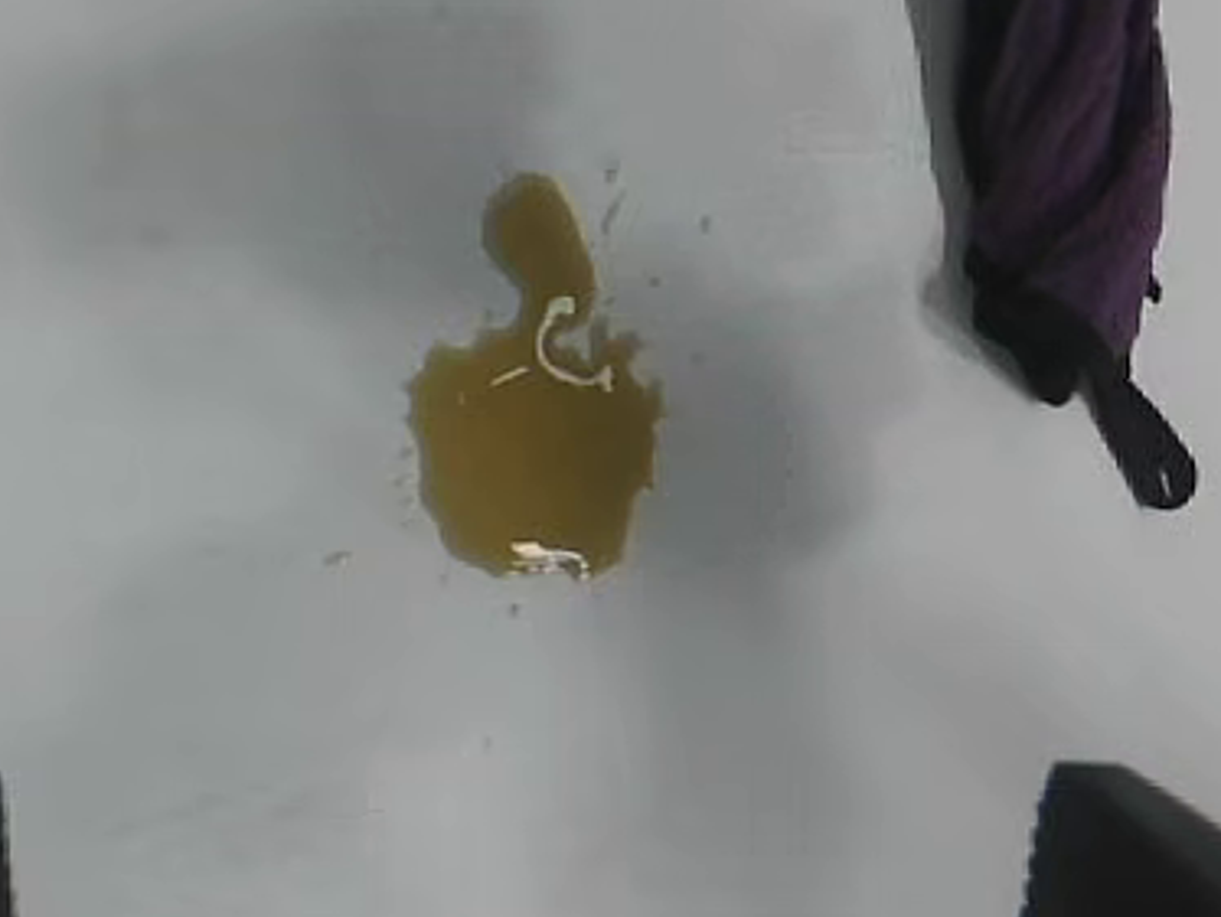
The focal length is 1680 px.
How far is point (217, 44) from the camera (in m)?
0.32
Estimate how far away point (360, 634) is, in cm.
33.4
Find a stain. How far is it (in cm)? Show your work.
Location: (533, 422)
Edges: (528, 574), (544, 176)
Span in pixels = sqrt((544 - 528)**2 + (574 - 176)**2) = 398 px
Physical span ~ 8.4 cm
Depth = focal length * physical span / span in pixels = 1680 * 8.4 / 398 = 35.5 cm
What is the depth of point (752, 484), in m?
0.38
